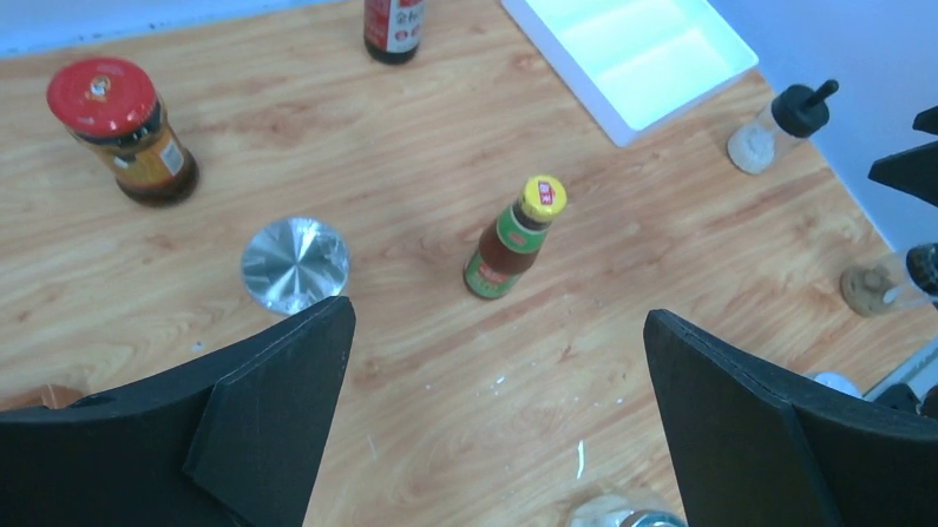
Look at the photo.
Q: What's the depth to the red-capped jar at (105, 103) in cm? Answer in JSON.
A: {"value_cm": 36.3}
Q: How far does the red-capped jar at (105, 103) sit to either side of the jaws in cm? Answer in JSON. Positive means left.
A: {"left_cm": 28.7}
